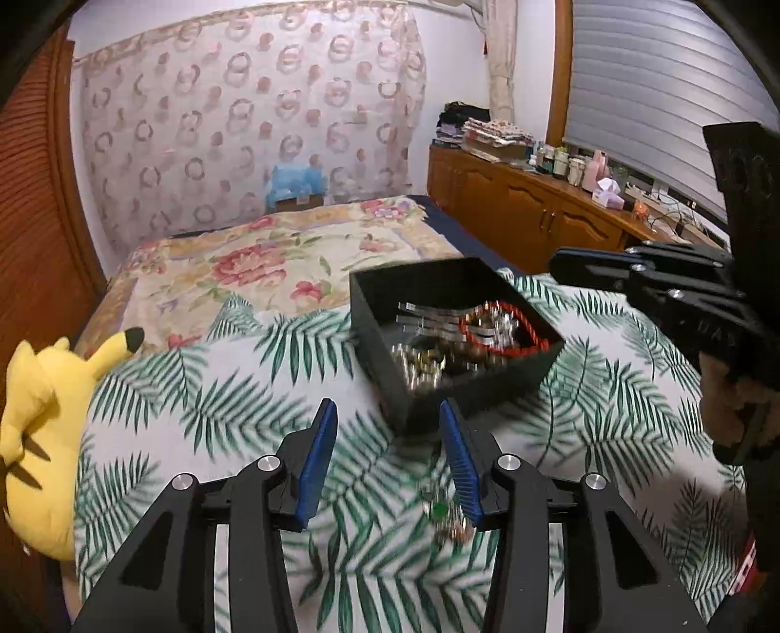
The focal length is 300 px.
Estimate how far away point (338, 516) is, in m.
0.153
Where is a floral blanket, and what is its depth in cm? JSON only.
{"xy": [291, 262], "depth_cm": 93.5}
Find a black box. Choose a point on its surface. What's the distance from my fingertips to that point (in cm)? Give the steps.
Where the fingertips would meet: at (389, 409), depth ≈ 13.1 cm
Black box: at (464, 282), depth ≈ 28.2 cm
Ahead = object depth - fingertip depth = 28.2 - 13.1 = 15.1 cm
Right of the fingertips ≈ 7.2 cm
Down from the fingertips ≈ -8.2 cm
Straight-line distance = sqrt(ahead^2 + right^2 + down^2) = sqrt(15.1^2 + 7.2^2 + (-8.2)^2) = 18.6 cm
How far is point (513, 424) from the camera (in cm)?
20.6
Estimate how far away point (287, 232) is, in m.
1.103
